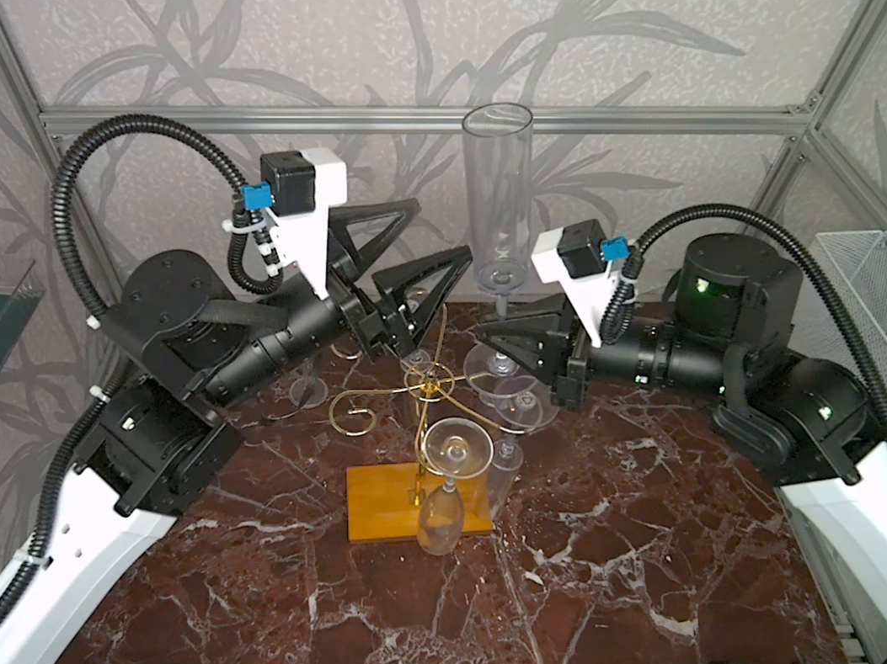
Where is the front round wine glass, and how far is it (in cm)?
(454, 448), 63.2 cm
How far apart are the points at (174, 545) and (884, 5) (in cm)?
123.6
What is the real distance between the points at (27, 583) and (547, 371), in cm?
40.0
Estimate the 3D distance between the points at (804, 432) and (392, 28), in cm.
75.5
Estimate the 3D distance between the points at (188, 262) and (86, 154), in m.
0.076
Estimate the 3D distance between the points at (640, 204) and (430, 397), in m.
0.668
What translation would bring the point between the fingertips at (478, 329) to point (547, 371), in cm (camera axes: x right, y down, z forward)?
5.4, 3.6, -2.9
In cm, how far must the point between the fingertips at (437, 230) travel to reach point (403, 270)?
7.3
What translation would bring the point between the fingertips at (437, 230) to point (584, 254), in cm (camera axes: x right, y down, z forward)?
9.9, 2.4, -3.5
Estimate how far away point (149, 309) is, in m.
0.357
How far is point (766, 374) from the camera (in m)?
0.448
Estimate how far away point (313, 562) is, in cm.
89.8
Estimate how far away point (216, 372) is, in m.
0.418
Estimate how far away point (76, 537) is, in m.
0.386
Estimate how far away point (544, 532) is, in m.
0.933
